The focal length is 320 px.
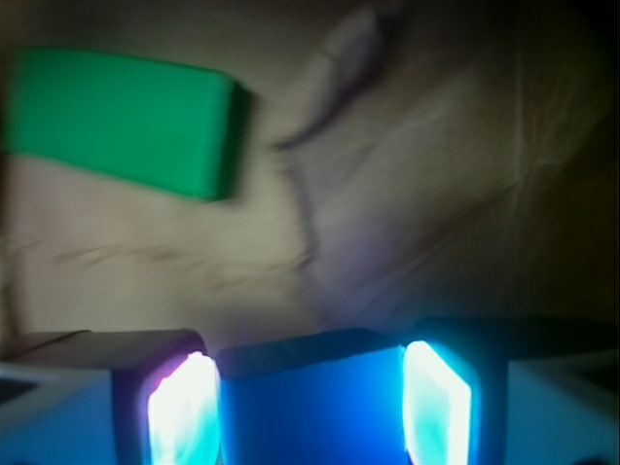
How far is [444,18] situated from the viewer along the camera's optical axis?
73 millimetres

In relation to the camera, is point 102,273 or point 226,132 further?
point 102,273

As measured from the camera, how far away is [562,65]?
7.1 centimetres

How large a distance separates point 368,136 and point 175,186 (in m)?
0.048

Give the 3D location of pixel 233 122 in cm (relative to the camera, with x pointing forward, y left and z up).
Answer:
(7.7, 1.9, 2.7)

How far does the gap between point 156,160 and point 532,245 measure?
0.307 ft

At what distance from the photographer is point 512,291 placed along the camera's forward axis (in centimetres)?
8.1

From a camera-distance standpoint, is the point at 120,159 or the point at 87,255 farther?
the point at 87,255

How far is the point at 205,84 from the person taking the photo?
0.070 m

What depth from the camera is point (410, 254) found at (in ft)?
0.271

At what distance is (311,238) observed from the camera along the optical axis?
85mm

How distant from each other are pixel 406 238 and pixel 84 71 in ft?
0.297

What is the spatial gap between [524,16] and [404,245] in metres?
0.061

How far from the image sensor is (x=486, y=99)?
7.4 cm

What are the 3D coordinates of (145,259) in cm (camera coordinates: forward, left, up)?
(9.4, 5.0, -0.8)

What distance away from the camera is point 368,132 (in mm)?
79

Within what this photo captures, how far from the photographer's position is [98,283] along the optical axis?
0.098 metres

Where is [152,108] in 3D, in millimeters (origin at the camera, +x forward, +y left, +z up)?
(72, 37, 29)
